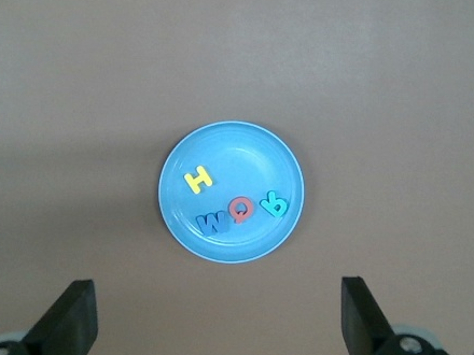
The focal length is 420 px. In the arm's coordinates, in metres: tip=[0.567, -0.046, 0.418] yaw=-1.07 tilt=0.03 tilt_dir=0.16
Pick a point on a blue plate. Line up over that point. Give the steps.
Blue plate: pixel (231, 184)
Spot straight below the gripper: (233, 149)
Error right in the image ≈ -0.004 m
Error up in the image ≈ -0.049 m
Image right, in the arm's axes = (cos(yaw), sin(yaw)) = (cos(-1.07), sin(-1.07)) = (0.480, -0.877)
Image up, in the arm's axes = (-sin(yaw), cos(yaw)) = (0.877, 0.480)
Move = error right × image right + error up × image up = -0.004 × (0.480, -0.877) + (-0.049) × (0.877, 0.480) = (-0.045, -0.020) m
Target = tip + move = (0.567, -0.046) + (-0.045, -0.020) = (0.522, -0.066) m
Length of the move = √((-0.045)² + (-0.020)²) = 0.049 m
Lined up already (within 0.02 m)? 0.049 ≥ 0.02, so no
